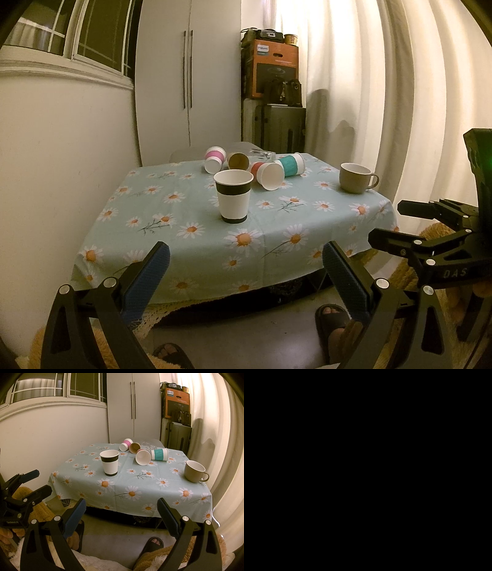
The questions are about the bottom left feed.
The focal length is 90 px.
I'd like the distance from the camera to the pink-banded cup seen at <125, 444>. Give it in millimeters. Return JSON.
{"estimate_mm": 584}
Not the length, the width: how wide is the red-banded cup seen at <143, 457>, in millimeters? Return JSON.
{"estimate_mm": 76}
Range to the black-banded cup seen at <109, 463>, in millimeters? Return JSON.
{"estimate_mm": 339}
